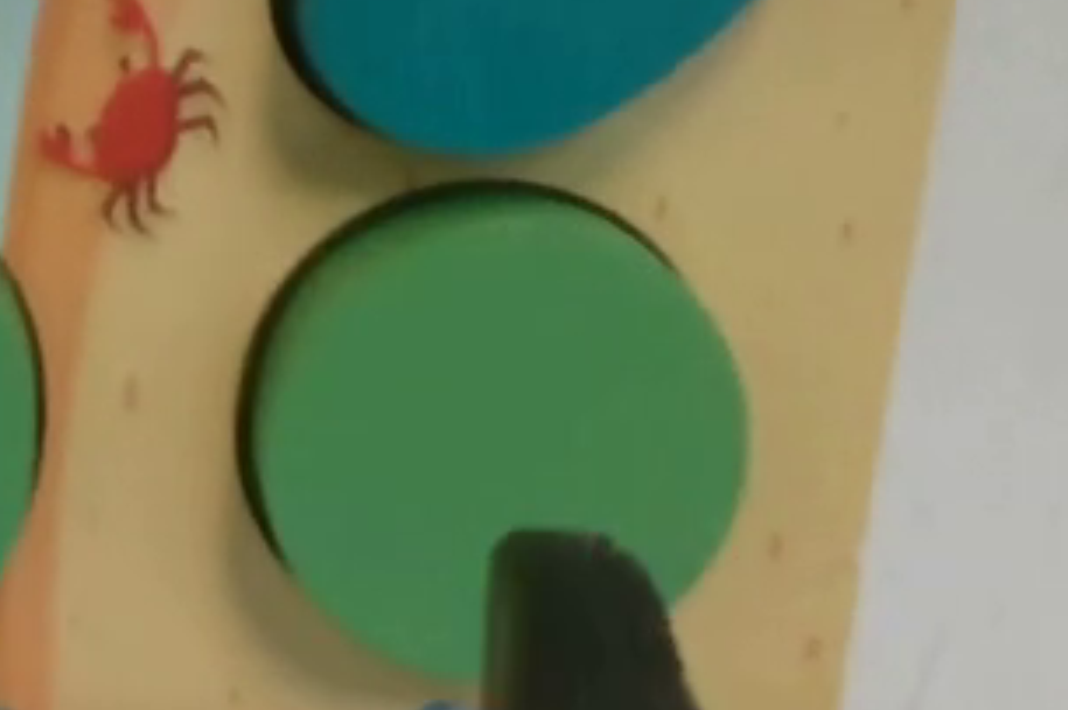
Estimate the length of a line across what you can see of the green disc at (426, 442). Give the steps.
Real size ~ 3.3 cm
Edges: (254, 510), (717, 328)
Size in pixels = sqrt((717 - 254)**2 + (510 - 328)**2) = 497 px
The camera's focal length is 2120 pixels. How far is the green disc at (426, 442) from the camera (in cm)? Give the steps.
Depth = focal length * real size / size in pixels = 2120 * 3.3 / 497 = 14.1 cm
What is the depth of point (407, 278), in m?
0.14
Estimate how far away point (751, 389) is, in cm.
15.0
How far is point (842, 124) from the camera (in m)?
0.15
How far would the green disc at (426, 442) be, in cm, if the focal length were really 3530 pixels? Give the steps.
Depth = focal length * real size / size in pixels = 3530 * 3.3 / 497 = 23.4 cm
